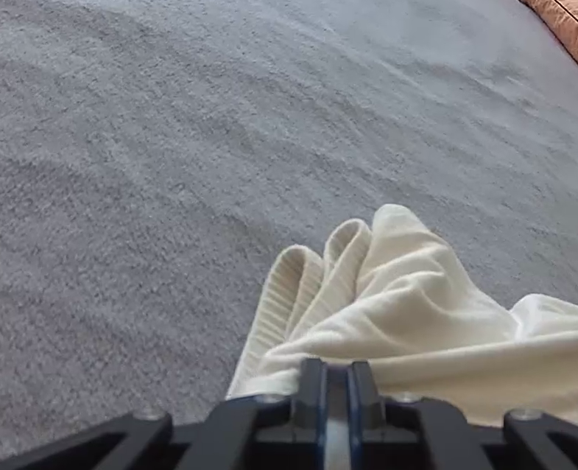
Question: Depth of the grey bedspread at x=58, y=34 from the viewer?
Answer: I'd estimate 24.1 centimetres.

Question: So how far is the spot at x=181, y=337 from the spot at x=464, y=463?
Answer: approx 11.0 centimetres

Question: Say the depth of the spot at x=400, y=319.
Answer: Depth: 16.9 centimetres.

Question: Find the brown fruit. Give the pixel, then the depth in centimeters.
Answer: This image doesn't seem to have a brown fruit in it.

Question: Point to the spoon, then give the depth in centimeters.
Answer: I can't answer that: there isn't a spoon in the photo.

